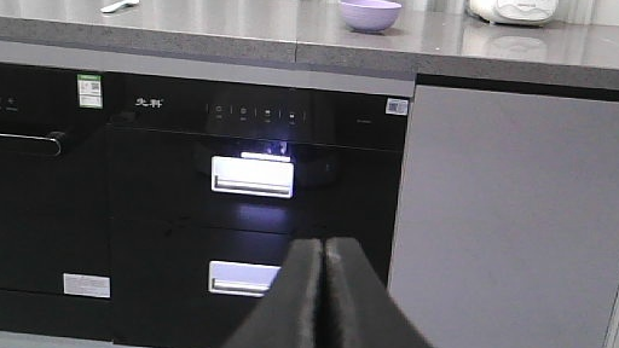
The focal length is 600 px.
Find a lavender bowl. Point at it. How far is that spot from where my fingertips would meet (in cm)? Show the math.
Where the fingertips would meet: pixel (326, 283), depth ≈ 12.0 cm
Lavender bowl: pixel (372, 16), depth ≈ 126.6 cm
Ahead = object depth − fingertip depth = 126.6 − 12.0 = 114.6 cm
Right of the fingertips ≈ 9.8 cm
Down from the fingertips ≈ -27.9 cm
Distance = √(ahead² + right² + down²) = √(114.6² + 9.8² + (-27.9)²) = 118.4 cm
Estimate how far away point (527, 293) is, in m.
1.250
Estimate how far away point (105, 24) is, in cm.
111.2
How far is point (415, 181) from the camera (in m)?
1.179
